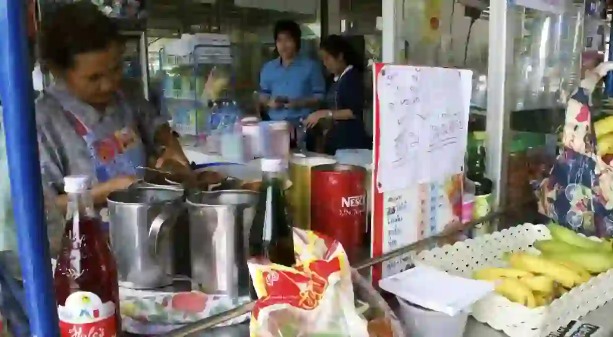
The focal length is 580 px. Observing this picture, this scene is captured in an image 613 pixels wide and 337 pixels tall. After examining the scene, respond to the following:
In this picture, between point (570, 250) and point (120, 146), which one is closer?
point (570, 250)

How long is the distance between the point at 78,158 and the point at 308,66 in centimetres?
167

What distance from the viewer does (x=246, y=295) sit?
2.50ft

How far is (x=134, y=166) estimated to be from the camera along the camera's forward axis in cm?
131

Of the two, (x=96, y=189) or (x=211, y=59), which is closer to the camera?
(x=96, y=189)

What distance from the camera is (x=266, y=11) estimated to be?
2932 mm

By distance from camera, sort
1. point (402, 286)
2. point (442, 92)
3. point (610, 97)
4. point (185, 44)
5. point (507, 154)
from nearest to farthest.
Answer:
1. point (402, 286)
2. point (442, 92)
3. point (507, 154)
4. point (610, 97)
5. point (185, 44)

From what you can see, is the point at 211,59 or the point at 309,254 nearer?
the point at 309,254

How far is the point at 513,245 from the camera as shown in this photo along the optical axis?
45.6 inches

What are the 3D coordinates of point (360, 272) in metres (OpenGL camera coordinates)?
(0.08, -0.16, -0.89)

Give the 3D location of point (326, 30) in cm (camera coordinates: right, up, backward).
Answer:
(11, 75, -316)

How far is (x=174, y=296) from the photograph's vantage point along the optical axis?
2.51ft

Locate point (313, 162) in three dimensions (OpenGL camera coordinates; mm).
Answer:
(12, 10, -992)

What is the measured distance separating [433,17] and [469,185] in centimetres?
66

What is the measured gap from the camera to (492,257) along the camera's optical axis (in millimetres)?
1103

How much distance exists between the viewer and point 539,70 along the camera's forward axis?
61.7 inches

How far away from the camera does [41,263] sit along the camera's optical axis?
0.50m

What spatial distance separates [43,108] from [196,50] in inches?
62.8

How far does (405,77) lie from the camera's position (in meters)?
0.93

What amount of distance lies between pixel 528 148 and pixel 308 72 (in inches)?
58.9

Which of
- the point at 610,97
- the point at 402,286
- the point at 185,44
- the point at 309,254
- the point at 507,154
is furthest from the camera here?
the point at 185,44

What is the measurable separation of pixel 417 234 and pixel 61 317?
0.60 m

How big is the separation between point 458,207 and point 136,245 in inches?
24.5
